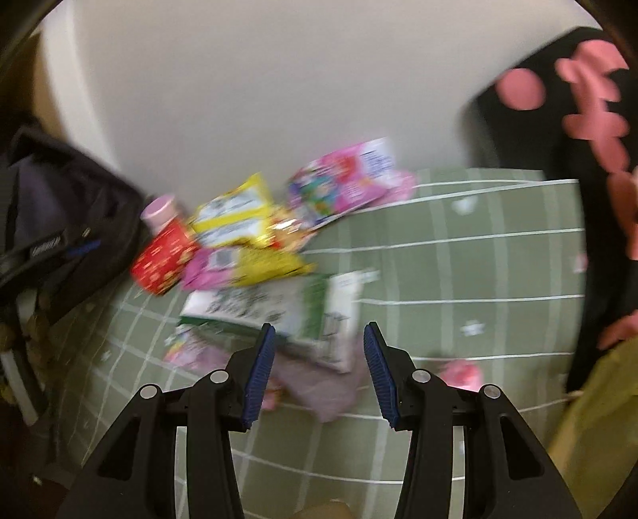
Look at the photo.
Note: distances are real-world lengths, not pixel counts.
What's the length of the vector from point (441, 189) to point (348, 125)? About 0.107 metres
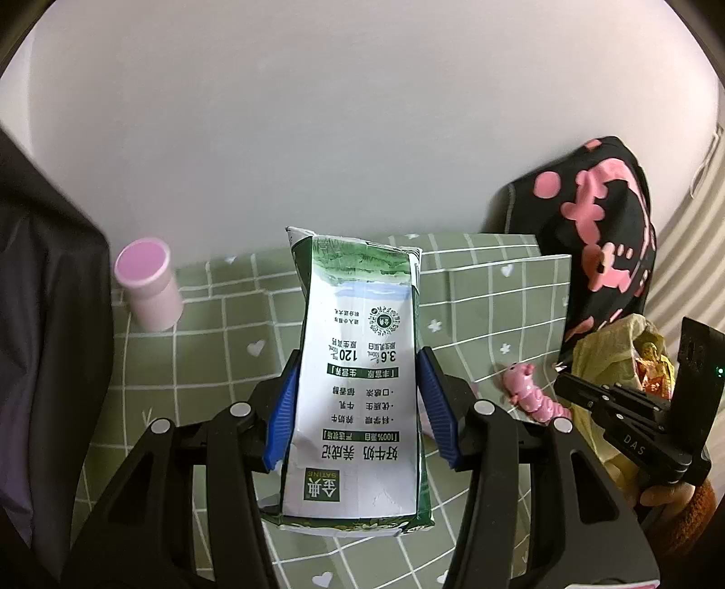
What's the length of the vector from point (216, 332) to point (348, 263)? About 0.156 metres
